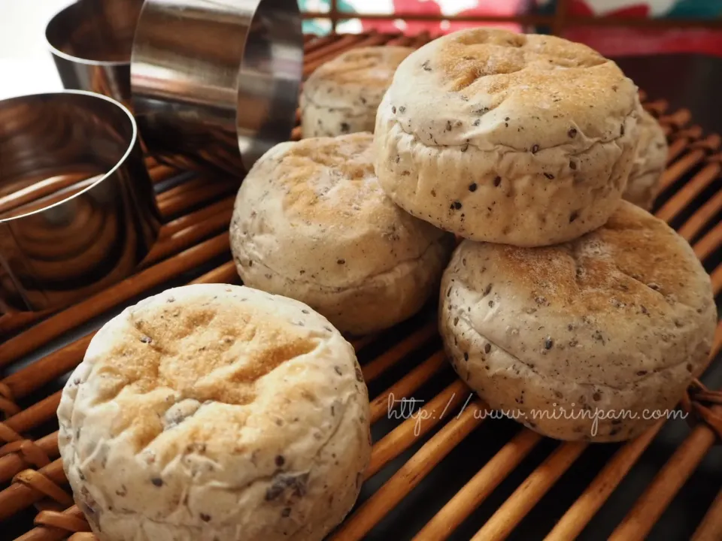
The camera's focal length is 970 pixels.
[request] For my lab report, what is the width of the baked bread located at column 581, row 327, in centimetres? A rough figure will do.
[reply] 8cm
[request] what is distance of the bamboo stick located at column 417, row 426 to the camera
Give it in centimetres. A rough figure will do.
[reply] 31cm
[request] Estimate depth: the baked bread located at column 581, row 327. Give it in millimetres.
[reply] 292mm
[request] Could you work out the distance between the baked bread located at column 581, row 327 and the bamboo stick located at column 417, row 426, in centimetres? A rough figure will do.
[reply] 6cm
